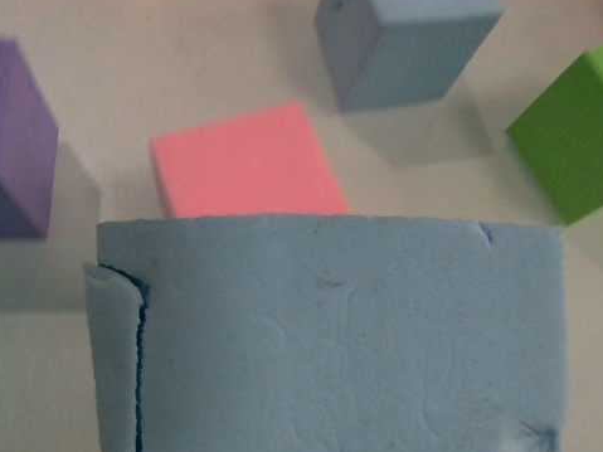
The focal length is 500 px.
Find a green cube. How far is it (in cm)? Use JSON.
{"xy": [577, 136], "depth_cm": 22.7}
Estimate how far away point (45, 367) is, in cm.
21.4
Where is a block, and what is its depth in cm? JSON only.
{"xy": [400, 28], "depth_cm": 20.7}
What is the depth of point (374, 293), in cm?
6.1
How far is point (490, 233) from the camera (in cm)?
6.3
